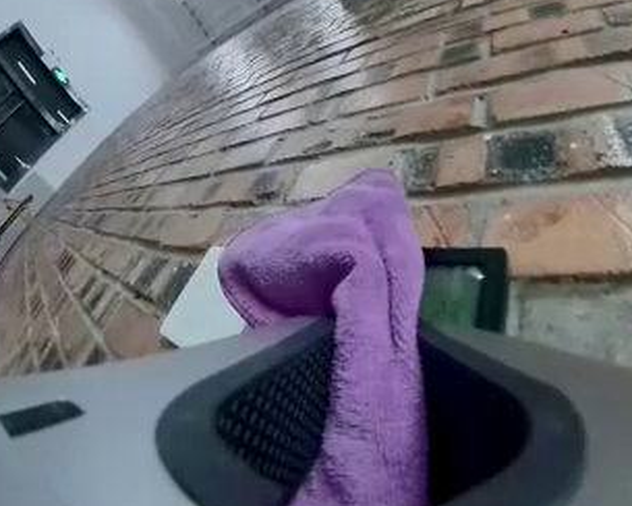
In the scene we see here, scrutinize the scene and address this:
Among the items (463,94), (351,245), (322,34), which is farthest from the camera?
(322,34)

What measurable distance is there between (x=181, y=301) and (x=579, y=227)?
29.0 centimetres

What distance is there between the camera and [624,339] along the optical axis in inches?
3.51

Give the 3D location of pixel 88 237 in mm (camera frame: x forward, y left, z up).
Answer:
(705, 549, 10)

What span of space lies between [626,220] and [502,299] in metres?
0.075

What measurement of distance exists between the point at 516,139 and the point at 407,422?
176 mm

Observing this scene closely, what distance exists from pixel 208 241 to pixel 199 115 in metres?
0.626

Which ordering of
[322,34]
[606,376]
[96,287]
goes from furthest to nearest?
[322,34], [96,287], [606,376]

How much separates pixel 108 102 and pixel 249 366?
5150mm

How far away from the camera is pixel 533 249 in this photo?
0.132 meters

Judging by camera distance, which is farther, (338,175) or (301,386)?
(338,175)

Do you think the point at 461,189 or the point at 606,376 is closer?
the point at 606,376

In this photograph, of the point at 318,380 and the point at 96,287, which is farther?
the point at 96,287

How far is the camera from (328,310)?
0.117m

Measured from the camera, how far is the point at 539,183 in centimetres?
14.4

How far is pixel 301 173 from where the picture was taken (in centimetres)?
30.0

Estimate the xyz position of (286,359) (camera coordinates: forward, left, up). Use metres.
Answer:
(0.085, 0.008, -0.028)

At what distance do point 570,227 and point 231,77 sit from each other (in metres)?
1.073

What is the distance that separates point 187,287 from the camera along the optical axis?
11.05 inches

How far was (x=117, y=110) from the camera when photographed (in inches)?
153.39

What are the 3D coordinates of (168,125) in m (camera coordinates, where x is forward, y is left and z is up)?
(1.021, 0.538, 0.421)

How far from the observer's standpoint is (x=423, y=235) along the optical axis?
0.582 ft

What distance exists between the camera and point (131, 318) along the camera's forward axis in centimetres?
33.4
